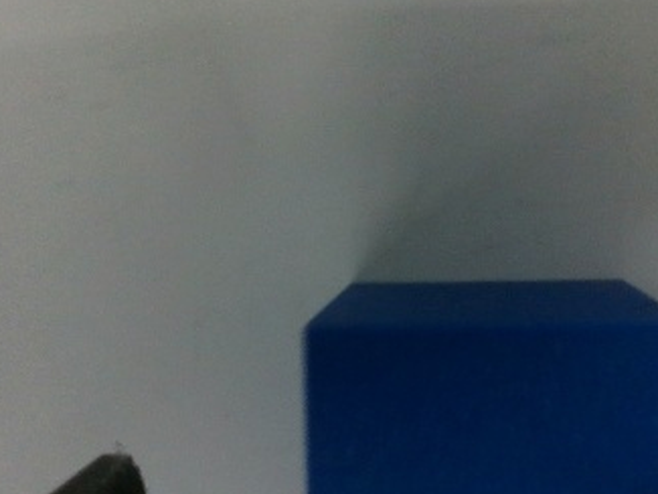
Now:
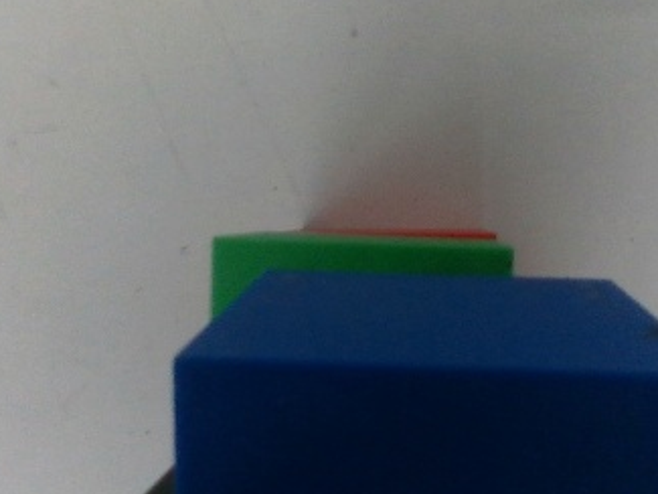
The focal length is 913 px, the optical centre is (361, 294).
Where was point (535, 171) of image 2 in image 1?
out of view
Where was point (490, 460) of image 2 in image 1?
moved
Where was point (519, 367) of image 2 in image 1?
on the gripper
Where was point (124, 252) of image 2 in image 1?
out of view
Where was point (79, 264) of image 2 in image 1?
out of view
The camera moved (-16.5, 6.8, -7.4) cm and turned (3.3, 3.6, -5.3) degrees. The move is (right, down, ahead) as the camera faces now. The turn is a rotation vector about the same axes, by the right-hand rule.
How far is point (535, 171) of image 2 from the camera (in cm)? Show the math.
Same point in image 1: out of view, so can't triangulate
Depth ≈ 24.5 cm
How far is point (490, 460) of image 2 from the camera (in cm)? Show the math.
Same point in image 1: it moved, so can't triangulate
Depth ≈ 9.3 cm
